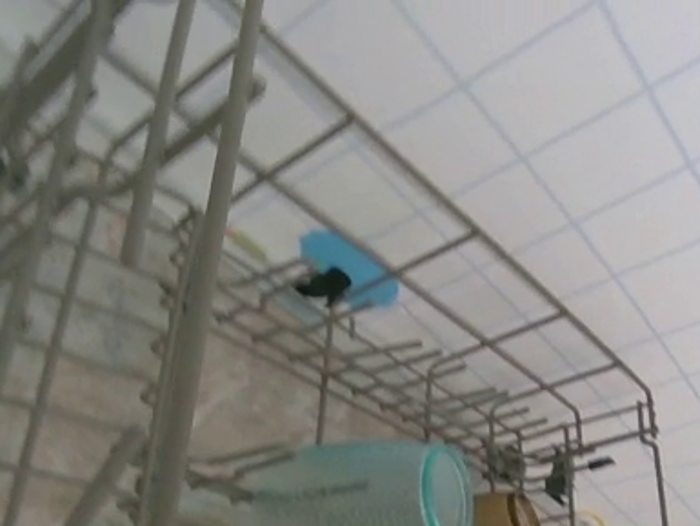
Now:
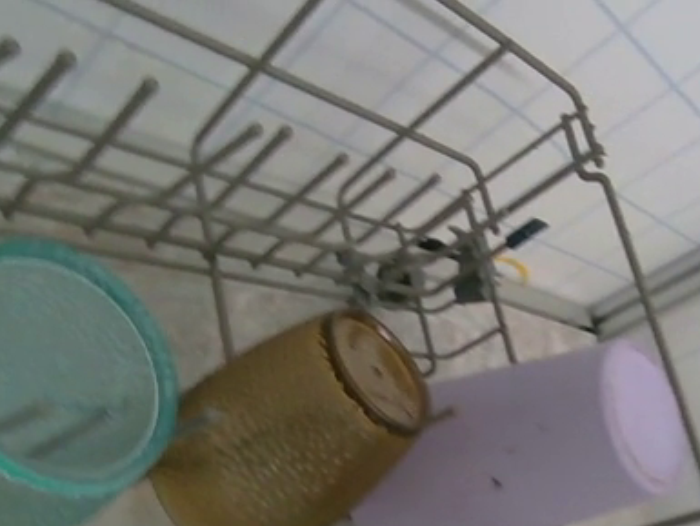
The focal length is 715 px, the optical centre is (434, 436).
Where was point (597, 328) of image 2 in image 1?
out of view
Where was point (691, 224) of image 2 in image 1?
out of view
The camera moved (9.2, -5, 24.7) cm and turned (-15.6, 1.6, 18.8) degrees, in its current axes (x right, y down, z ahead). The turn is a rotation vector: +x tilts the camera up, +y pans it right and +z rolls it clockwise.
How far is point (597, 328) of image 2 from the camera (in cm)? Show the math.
In image 1: out of view, so can't triangulate
Depth by eye: about 72.3 cm
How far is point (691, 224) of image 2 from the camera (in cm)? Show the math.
In image 1: out of view, so can't triangulate
Depth by eye: about 61.4 cm
